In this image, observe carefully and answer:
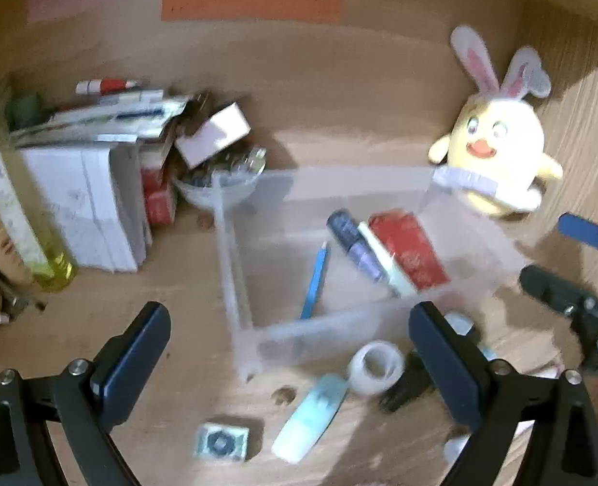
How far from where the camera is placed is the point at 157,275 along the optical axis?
0.263 m

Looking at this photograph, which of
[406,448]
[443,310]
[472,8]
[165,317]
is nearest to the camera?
[165,317]

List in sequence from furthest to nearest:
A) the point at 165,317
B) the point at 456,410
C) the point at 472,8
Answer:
the point at 472,8 → the point at 165,317 → the point at 456,410

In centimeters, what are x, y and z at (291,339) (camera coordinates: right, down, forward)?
(-0.4, 5.6, 16.8)

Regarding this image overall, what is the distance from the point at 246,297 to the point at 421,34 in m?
0.392

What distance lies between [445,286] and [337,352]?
95 mm

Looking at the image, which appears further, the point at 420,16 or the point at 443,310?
the point at 420,16

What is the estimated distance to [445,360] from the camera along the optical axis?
78 millimetres

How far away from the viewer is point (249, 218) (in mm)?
299

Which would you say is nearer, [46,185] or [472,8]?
[46,185]

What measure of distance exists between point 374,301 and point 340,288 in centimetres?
3.4

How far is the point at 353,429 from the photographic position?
0.183 meters

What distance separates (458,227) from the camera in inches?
11.83

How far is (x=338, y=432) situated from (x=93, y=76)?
0.428 metres

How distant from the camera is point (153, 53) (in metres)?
0.253

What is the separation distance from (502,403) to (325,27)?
372 mm

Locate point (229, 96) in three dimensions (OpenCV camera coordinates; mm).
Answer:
(-83, -174, 316)

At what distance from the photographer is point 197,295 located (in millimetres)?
255

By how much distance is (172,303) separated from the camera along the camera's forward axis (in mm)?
244

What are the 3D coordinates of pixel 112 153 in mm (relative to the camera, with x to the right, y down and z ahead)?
(-137, -64, 180)

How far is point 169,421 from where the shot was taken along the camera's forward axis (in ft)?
0.560

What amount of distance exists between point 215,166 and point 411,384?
27.0 cm

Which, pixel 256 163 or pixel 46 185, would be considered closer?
pixel 46 185
